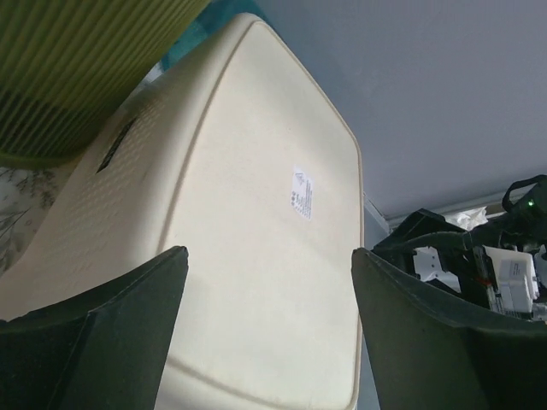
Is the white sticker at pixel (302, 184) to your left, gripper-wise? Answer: no
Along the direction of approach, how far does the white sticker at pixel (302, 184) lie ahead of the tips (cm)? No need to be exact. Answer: 13
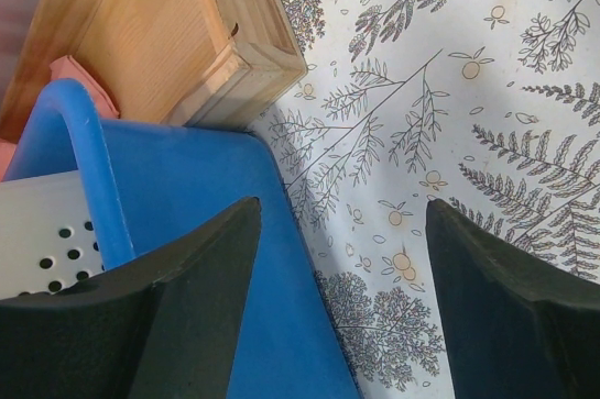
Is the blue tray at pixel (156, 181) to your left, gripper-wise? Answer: yes
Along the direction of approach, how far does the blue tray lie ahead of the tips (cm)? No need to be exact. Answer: 4
